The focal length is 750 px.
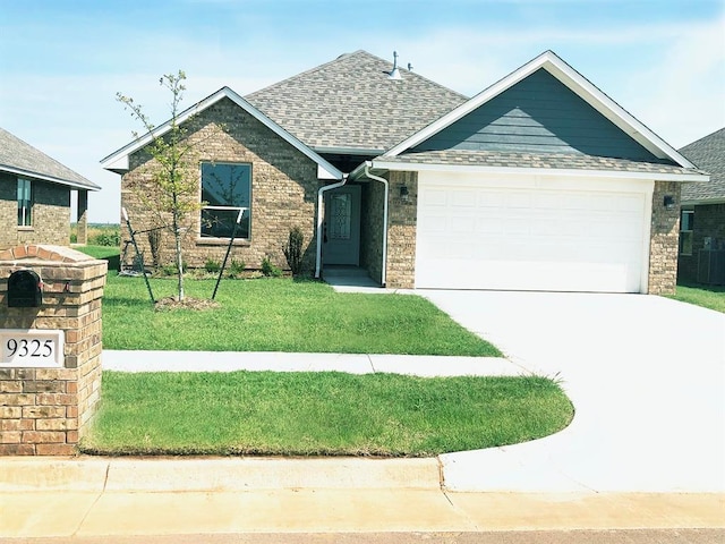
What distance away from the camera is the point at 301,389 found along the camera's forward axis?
732 centimetres

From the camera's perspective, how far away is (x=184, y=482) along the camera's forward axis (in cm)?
532

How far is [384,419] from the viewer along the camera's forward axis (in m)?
6.39

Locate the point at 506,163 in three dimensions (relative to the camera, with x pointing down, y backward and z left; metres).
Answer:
(-2.46, -17.02, -3.29)

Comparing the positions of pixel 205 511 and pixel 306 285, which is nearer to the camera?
pixel 205 511

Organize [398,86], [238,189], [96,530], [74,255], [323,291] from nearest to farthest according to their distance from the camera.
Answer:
1. [96,530]
2. [74,255]
3. [323,291]
4. [238,189]
5. [398,86]

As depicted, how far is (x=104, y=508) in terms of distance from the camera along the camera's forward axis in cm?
496

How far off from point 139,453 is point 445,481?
2.28m

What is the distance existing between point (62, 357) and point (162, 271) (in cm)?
1422

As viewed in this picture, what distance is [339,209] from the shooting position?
79.4 feet

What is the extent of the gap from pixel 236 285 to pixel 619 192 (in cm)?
928

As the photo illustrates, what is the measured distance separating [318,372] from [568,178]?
11182 millimetres

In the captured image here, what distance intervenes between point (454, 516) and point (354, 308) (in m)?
8.28

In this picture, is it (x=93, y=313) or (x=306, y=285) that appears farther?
(x=306, y=285)

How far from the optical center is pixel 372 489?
5449mm

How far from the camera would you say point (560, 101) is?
17.8 metres

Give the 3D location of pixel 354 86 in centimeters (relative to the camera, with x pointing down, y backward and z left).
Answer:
(-616, -2489, 28)

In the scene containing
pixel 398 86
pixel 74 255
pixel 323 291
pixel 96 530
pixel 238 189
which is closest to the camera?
pixel 96 530

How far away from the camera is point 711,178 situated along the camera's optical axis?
2331cm

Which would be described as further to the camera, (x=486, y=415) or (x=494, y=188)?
(x=494, y=188)

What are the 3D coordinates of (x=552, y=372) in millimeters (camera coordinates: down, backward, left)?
(1189, -8867, -2250)

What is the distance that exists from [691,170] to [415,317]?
29.9ft

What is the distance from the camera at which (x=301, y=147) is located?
19531 millimetres
